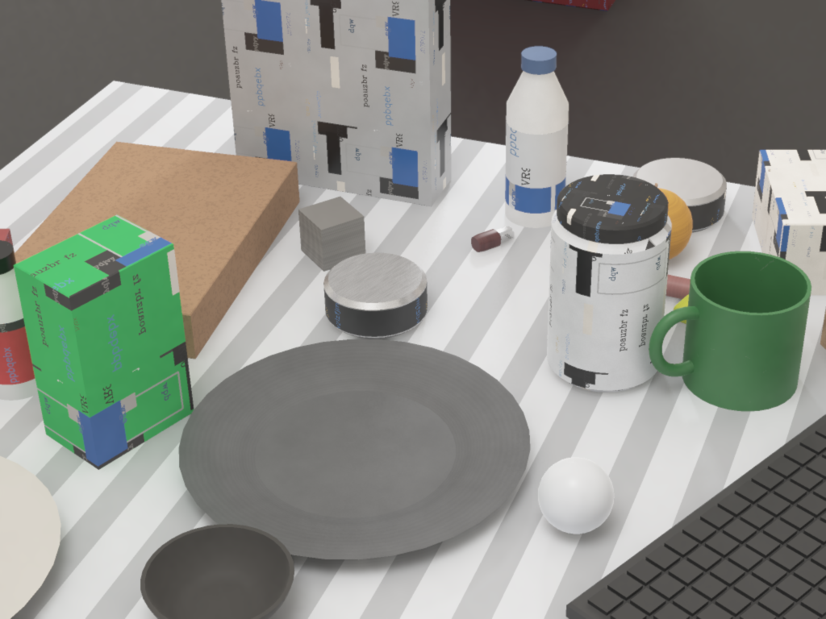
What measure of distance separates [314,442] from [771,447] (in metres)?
0.335

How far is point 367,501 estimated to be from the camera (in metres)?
1.093

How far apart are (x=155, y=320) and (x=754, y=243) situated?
0.555 metres

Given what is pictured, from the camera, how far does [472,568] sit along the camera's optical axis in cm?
104.0

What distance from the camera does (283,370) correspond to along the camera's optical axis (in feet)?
3.973

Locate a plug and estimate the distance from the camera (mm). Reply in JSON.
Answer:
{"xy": [491, 238], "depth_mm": 1369}

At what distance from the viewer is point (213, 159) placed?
1.437 m

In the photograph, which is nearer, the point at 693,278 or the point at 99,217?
the point at 693,278

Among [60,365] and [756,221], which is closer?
[60,365]

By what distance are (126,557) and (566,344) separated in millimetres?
365

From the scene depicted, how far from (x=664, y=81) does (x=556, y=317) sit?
2007 mm

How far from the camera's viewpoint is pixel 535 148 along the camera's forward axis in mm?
1362

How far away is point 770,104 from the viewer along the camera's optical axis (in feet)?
9.863

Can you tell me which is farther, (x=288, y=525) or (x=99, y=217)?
(x=99, y=217)

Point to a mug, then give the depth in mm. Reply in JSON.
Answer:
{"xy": [740, 342], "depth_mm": 1143}

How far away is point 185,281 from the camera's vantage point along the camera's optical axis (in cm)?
126.3

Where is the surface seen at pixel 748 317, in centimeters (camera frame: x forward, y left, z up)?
(113.0, -24.3, -0.6)

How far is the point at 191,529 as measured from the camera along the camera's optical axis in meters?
1.032

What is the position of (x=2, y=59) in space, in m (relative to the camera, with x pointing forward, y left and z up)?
(3.252, 0.858, 0.523)
